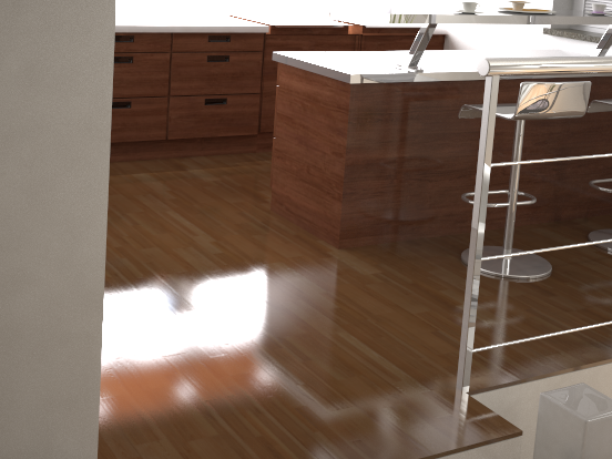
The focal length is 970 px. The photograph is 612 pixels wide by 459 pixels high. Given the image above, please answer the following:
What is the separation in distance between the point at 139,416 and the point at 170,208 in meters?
2.02

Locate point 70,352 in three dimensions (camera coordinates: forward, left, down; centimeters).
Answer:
(241, 57, 29)

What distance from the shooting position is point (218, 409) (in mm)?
2942

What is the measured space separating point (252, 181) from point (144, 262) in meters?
1.45

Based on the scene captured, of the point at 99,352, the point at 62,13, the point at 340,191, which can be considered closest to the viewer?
the point at 62,13

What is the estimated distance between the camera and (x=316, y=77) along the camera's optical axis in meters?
4.40

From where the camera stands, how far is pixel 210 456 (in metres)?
2.70

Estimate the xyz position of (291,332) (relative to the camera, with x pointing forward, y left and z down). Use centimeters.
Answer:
(351, 5, 35)

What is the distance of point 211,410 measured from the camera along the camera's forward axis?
9.62 ft

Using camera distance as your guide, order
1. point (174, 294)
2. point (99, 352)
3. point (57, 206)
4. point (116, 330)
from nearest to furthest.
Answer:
point (57, 206) → point (99, 352) → point (116, 330) → point (174, 294)

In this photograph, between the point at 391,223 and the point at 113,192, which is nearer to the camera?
the point at 391,223

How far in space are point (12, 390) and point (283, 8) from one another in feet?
15.1

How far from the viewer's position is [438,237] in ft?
15.3

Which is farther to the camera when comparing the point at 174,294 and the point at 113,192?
the point at 113,192

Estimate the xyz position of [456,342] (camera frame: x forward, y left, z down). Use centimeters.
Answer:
(355, -52, 38)

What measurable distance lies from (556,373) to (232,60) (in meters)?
3.04

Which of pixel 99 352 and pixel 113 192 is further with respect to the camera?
pixel 113 192

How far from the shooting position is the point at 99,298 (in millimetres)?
2411

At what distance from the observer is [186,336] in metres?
3.40

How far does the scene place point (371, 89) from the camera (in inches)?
167

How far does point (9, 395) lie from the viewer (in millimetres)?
2363

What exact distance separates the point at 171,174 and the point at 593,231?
2232mm

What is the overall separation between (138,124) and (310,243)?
1608mm
